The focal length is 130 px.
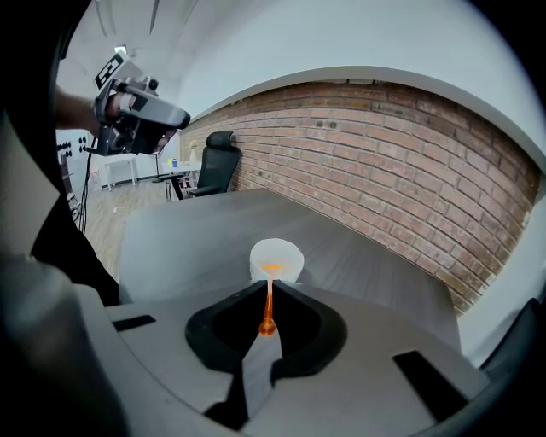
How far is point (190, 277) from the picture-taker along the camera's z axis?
23.5 cm

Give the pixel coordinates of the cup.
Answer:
(276, 258)

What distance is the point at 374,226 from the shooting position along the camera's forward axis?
1.552 feet

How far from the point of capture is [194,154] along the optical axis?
4.986 feet

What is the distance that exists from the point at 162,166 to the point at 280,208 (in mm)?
1533

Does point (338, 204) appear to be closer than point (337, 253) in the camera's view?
No

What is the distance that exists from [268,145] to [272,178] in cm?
22.2

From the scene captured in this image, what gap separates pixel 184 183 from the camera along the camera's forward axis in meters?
1.160

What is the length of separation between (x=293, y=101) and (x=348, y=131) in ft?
1.212

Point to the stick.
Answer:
[269, 301]

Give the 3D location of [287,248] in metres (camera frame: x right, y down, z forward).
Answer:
(0.027, 0.058, 0.251)

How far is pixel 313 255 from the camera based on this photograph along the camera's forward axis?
365 millimetres

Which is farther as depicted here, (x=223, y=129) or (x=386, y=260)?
(x=223, y=129)

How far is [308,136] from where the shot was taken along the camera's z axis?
583 millimetres

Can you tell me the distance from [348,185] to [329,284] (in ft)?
1.442

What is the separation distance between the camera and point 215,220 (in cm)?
44.0

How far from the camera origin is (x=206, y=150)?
112.1 centimetres

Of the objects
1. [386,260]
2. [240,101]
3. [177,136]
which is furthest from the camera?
[177,136]

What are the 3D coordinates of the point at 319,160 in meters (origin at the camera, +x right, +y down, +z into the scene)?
(0.226, -0.288, 0.585)
